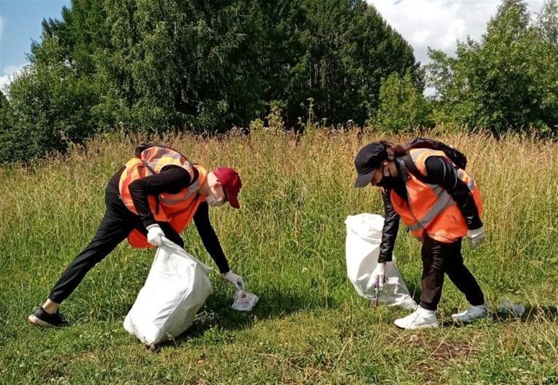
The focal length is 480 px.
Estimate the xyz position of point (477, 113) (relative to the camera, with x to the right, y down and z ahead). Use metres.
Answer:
(7.87, -3.12, 18.97)

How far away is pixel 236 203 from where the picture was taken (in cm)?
354

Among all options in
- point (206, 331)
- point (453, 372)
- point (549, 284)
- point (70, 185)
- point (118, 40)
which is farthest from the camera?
point (118, 40)

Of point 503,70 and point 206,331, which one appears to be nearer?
point 206,331

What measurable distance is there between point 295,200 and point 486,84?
15859mm

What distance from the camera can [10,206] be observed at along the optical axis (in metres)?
6.09

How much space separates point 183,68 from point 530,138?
17.0 m

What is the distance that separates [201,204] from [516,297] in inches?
110

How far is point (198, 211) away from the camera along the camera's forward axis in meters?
3.91

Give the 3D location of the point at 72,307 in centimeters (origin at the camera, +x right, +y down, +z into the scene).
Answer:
(-175, 97, 406)

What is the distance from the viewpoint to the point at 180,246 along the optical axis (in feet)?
12.0

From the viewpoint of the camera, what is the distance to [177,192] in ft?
11.3

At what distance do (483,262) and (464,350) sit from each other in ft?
5.90

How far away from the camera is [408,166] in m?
3.15

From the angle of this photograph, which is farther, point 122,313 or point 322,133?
point 322,133

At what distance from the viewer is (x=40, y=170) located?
758 cm

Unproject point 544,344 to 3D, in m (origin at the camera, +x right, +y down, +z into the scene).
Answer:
(1.49, 0.86, 2.69)

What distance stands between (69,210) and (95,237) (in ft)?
7.51

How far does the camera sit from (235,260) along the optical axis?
4.82 m

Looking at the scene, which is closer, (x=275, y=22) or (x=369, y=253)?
(x=369, y=253)

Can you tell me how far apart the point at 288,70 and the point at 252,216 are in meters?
28.2

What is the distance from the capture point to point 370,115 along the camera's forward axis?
30.6 metres

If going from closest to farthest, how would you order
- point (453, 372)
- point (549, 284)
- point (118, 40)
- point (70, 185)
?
point (453, 372), point (549, 284), point (70, 185), point (118, 40)
